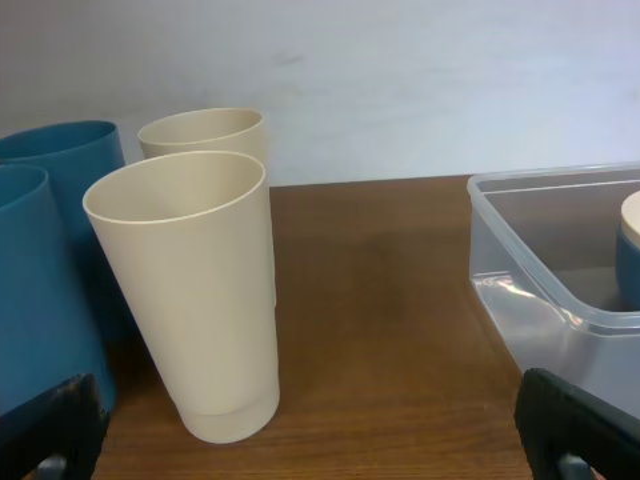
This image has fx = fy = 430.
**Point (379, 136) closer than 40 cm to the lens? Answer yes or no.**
no

